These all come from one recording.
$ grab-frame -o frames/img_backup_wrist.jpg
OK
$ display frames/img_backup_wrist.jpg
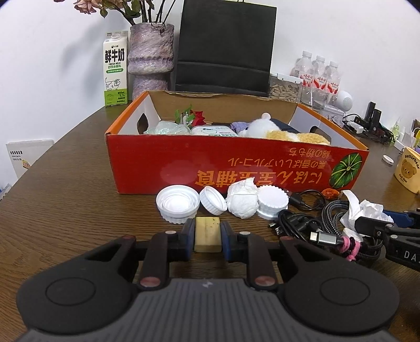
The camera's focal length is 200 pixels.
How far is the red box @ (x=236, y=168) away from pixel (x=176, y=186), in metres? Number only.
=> 0.063
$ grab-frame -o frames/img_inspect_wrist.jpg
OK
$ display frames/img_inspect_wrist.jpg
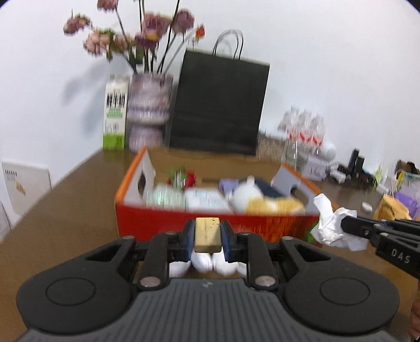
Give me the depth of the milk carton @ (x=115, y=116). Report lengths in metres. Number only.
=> 0.538
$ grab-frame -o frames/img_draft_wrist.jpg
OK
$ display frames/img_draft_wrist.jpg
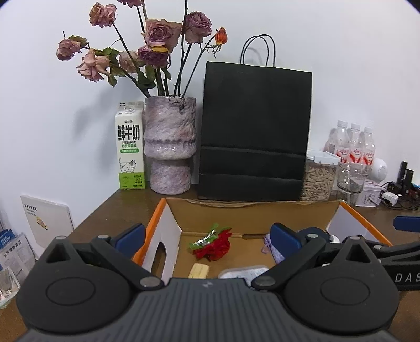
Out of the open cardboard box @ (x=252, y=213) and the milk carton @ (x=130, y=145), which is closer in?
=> open cardboard box
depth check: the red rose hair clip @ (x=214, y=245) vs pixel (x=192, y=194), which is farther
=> pixel (x=192, y=194)
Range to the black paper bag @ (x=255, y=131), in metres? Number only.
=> 0.431
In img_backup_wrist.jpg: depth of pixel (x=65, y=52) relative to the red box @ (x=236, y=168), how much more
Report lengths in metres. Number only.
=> 0.274
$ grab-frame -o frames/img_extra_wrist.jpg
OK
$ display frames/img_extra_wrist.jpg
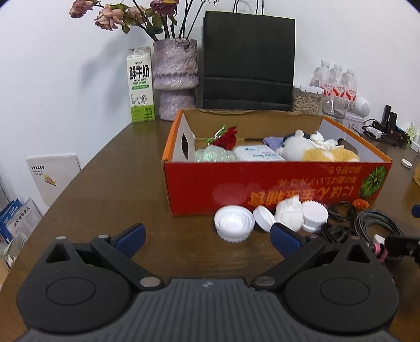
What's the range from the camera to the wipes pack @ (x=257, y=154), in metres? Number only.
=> 0.261
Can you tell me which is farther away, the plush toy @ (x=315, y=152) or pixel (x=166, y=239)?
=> plush toy @ (x=315, y=152)
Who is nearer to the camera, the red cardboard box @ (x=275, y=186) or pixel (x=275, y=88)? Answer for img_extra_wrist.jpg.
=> red cardboard box @ (x=275, y=186)
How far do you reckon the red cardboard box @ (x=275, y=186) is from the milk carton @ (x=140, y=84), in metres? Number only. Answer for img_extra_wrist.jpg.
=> 0.495
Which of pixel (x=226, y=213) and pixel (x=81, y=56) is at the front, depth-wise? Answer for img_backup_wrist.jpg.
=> pixel (x=226, y=213)
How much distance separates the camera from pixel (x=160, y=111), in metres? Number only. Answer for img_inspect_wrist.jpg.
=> 0.532
